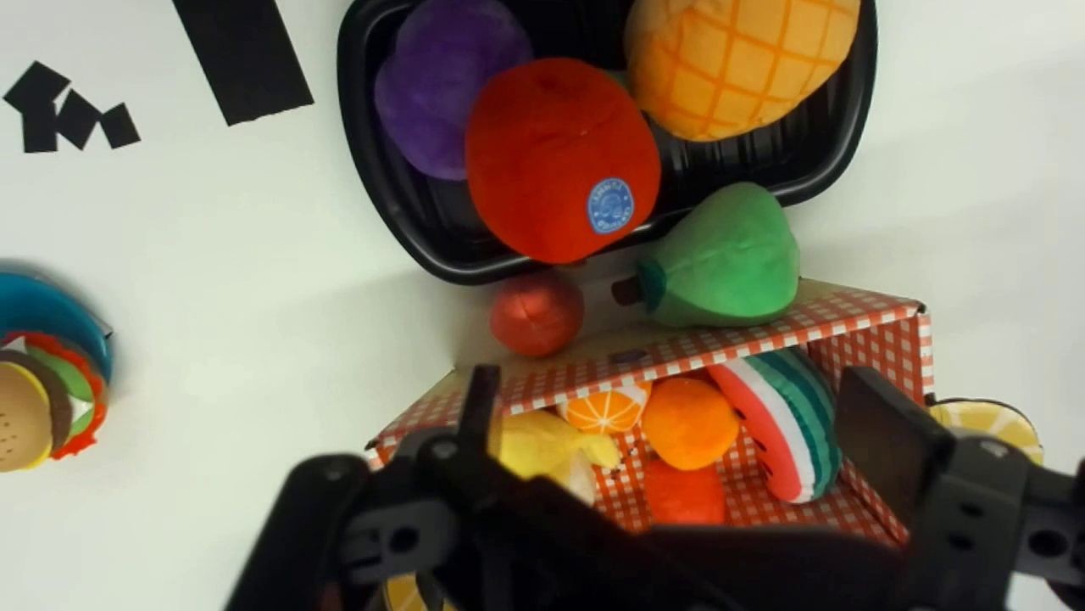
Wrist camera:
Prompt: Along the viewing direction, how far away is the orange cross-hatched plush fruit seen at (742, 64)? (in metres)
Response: Its depth is about 0.239 metres.

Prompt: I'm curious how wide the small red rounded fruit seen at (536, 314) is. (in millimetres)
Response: Roughly 53 millimetres.

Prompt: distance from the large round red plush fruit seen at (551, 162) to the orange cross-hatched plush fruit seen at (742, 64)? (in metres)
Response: Best guess: 0.086 metres.

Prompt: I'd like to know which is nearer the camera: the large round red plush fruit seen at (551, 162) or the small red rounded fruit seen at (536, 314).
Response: Closer: the large round red plush fruit

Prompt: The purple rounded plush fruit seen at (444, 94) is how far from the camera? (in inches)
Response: I'd say 10.4 inches.

